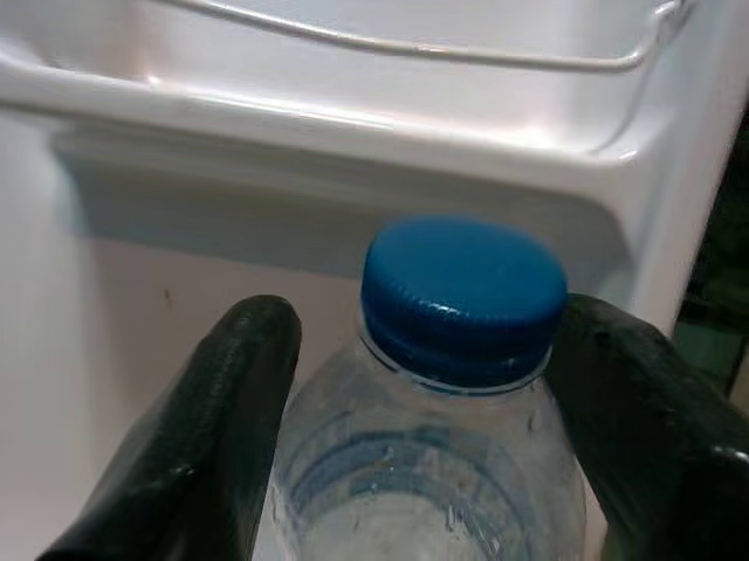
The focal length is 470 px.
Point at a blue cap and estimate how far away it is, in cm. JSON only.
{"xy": [464, 297], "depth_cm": 6.5}
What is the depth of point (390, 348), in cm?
7.0
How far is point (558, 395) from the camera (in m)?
0.077
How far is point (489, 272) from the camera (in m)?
0.071
